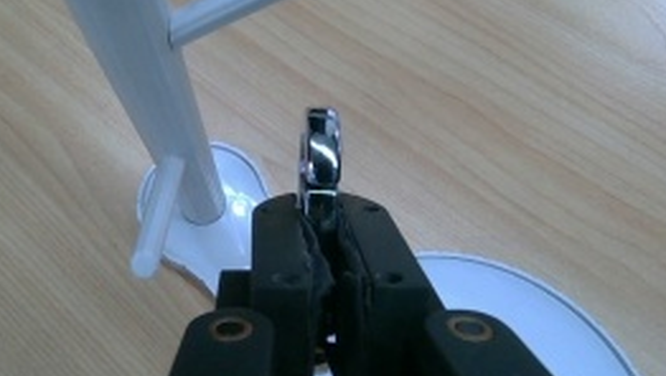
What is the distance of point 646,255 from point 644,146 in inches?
2.08

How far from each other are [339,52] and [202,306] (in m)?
0.143

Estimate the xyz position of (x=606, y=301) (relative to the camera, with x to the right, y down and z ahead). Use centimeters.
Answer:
(11.7, 4.9, 25.0)

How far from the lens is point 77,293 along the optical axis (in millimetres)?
233

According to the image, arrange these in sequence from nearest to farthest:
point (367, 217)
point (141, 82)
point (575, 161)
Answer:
point (367, 217)
point (141, 82)
point (575, 161)

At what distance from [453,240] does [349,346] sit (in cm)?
17.8

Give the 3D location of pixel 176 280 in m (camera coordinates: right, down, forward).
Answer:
(-0.070, 0.041, 0.239)

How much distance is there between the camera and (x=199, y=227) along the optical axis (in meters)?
0.235

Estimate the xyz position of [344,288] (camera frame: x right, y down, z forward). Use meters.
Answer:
(0.002, 0.016, 0.089)

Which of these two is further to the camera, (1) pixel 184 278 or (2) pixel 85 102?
(2) pixel 85 102

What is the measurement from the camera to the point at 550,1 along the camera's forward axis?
0.986ft

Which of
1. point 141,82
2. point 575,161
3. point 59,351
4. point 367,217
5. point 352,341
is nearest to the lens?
point 352,341

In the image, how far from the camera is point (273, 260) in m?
0.086

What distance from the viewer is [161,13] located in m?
0.114

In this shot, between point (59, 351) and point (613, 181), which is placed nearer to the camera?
point (59, 351)

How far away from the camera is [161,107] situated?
0.141 meters

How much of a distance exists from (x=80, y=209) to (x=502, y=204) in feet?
0.639

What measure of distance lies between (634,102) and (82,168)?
266 mm

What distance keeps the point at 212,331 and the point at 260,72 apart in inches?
8.72

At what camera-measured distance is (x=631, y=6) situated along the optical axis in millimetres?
302

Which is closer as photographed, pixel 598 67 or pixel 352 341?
pixel 352 341

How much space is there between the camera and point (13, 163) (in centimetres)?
25.1

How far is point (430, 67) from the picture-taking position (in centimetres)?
28.4
